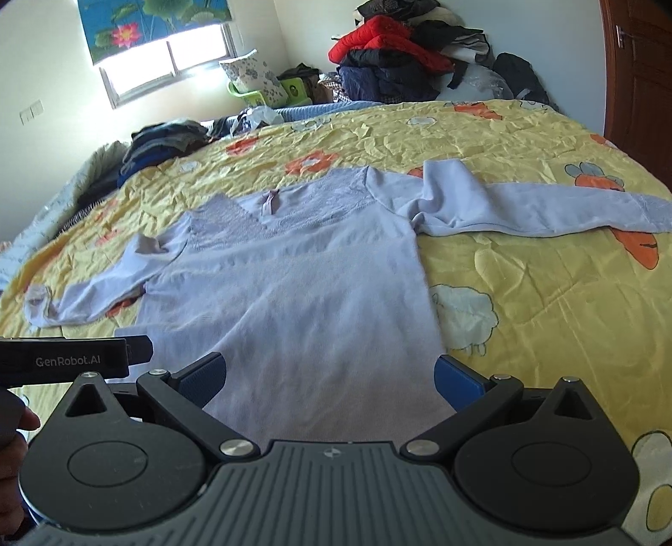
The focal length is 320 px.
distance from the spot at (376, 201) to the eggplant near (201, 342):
not visible
the spot at (308, 433)-to-spot at (217, 51) depth gap:
73 in
